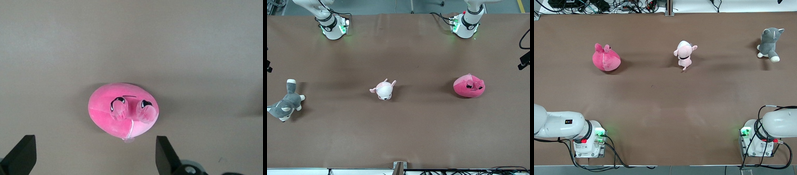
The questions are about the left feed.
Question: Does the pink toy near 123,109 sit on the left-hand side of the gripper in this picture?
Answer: no

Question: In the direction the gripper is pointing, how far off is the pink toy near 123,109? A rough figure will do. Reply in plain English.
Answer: About 28 centimetres, forward only.

